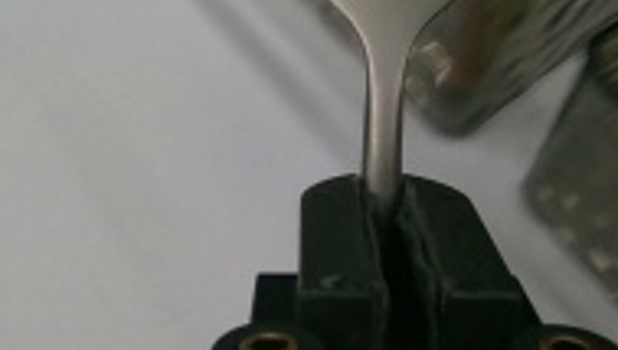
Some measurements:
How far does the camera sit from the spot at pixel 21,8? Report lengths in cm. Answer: Approximately 27.0 cm
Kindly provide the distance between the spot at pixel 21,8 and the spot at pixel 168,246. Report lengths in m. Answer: Approximately 0.117 m
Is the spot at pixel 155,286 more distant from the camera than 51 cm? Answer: No
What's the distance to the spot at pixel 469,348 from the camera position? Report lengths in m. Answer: Approximately 0.074 m
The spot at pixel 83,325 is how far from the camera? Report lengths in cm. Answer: Approximately 21.7 cm
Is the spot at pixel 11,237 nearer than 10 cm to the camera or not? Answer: No
